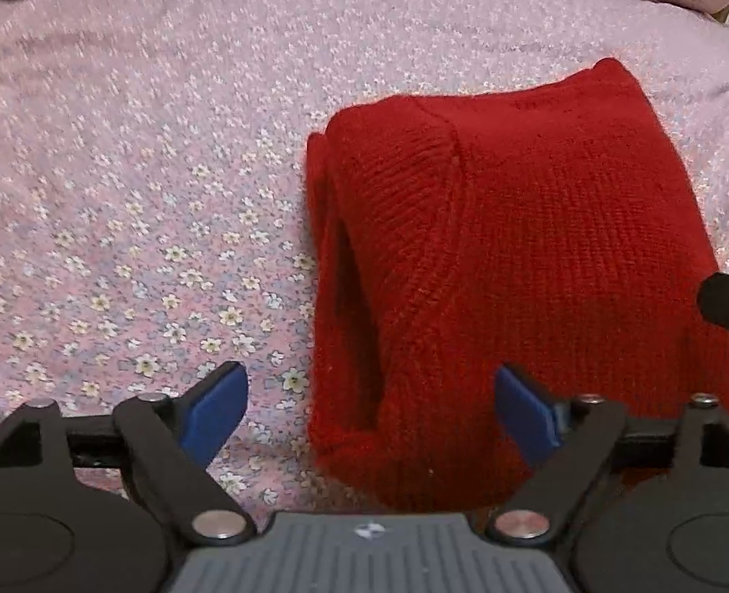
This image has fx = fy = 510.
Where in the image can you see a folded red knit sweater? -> column 517, row 260
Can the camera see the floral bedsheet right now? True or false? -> true
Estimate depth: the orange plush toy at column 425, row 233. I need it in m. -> no orange plush toy in this image
